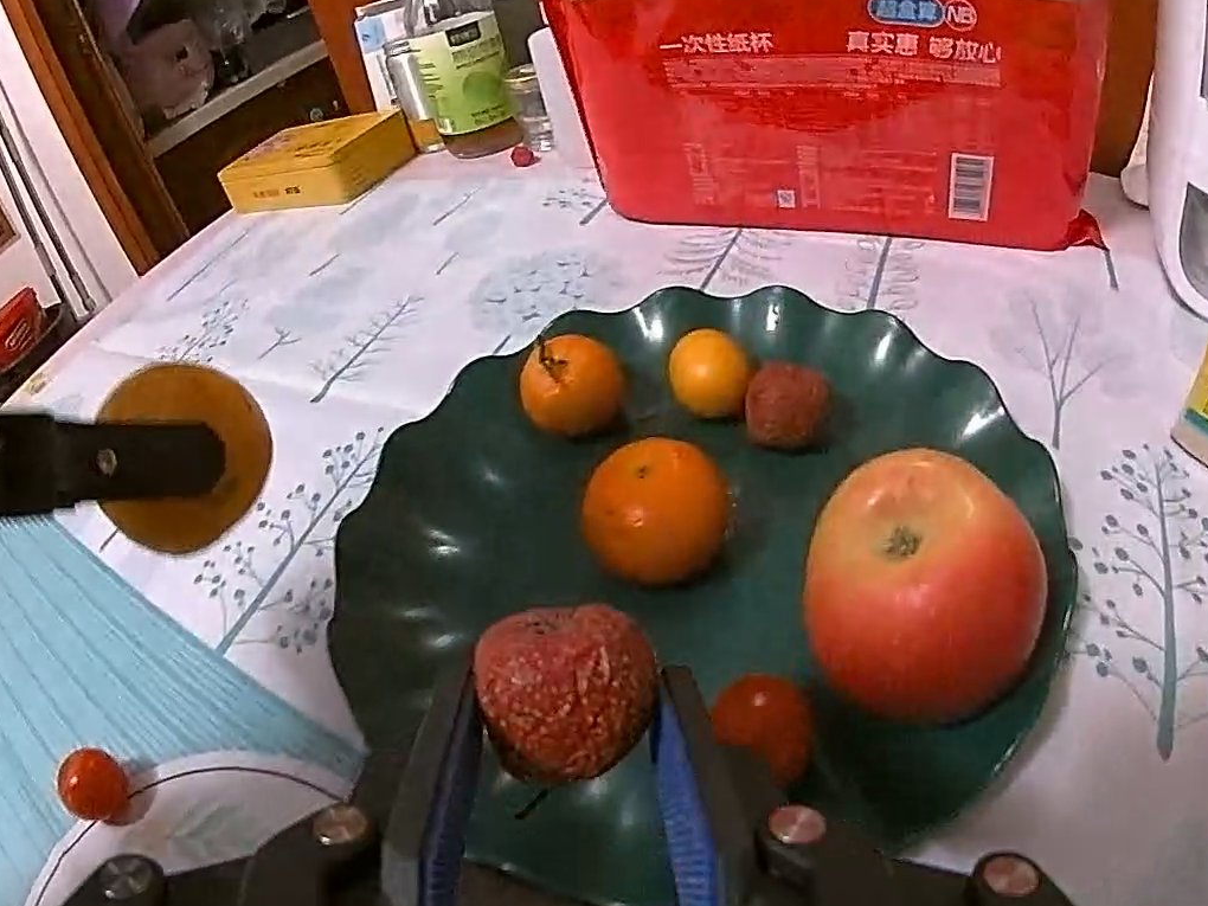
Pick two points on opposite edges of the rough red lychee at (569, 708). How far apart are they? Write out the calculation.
Actual span ~ 2.8 cm
Edge pixels: (556, 608), (579, 781)
Span in pixels = sqrt((579 - 556)**2 + (781 - 608)**2) = 175 px
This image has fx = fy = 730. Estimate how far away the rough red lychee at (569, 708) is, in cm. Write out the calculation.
Distance from the camera = focal length * actual span / span in pixels = 730 * 2.8 / 175 = 11.7 cm
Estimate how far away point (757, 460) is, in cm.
25.5
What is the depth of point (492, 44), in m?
0.491
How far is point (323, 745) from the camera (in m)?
0.222
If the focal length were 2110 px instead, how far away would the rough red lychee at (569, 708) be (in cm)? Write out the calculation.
Distance from the camera = focal length * actual span / span in pixels = 2110 * 2.8 / 175 = 33.8 cm
